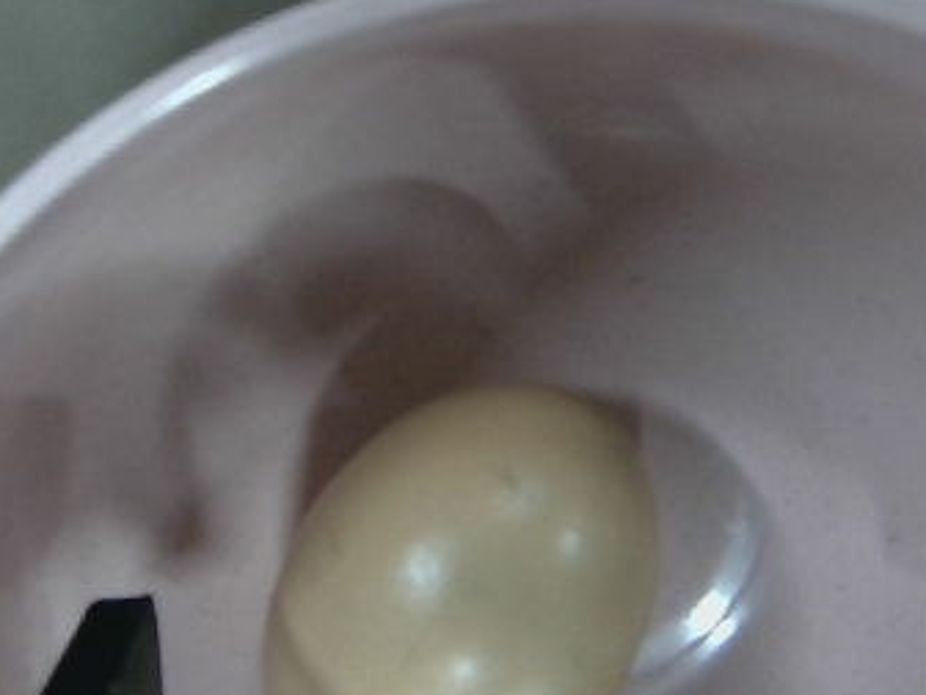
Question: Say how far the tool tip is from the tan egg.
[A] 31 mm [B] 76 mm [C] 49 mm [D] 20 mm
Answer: D

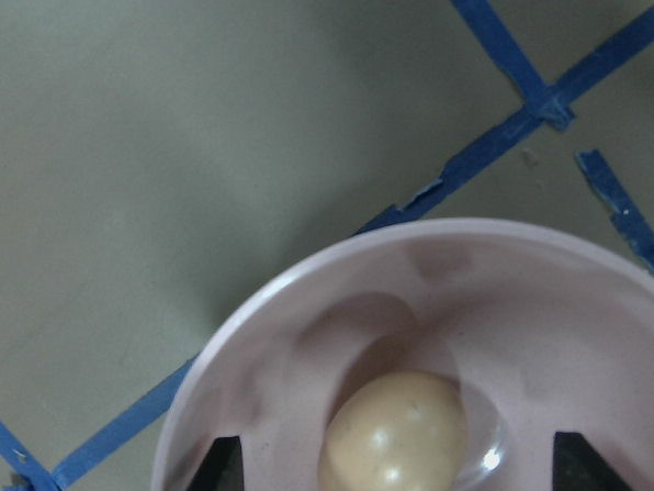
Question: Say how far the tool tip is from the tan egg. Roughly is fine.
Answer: 3 mm

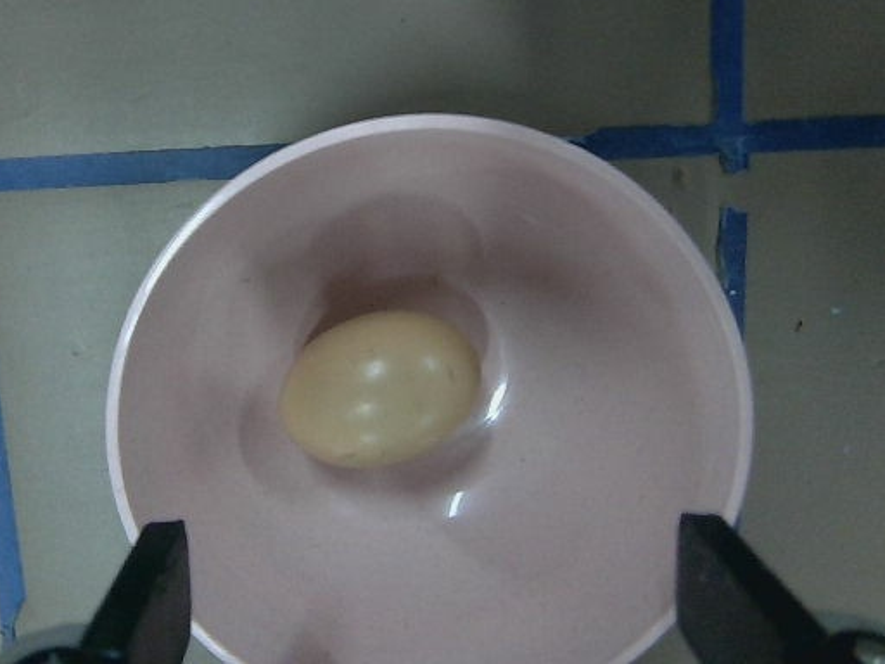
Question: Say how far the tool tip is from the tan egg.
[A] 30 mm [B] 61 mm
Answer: B

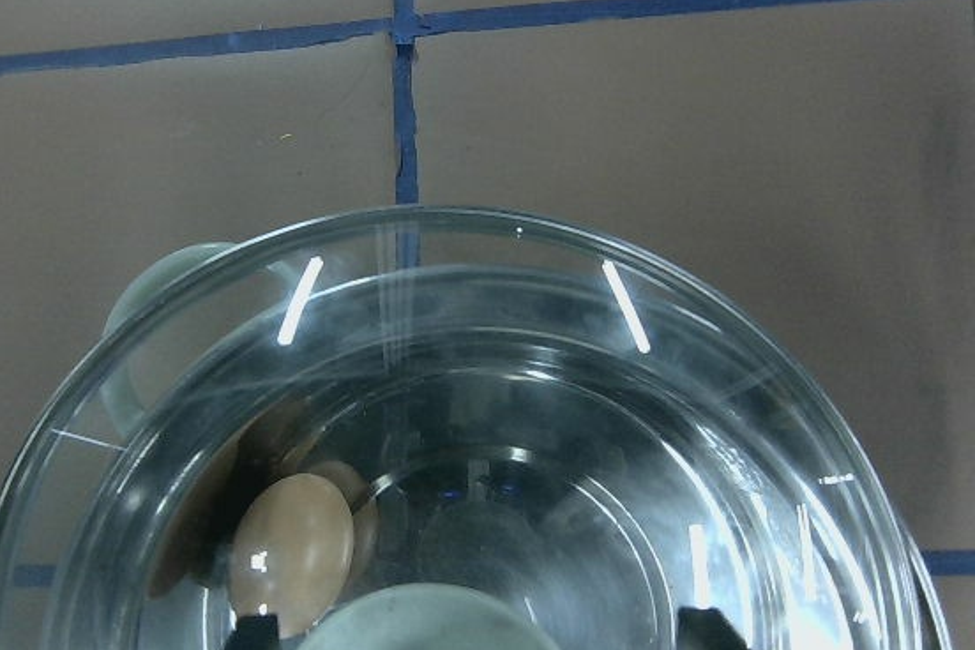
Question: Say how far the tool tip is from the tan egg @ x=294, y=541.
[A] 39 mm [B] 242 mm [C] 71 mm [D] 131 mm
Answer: D

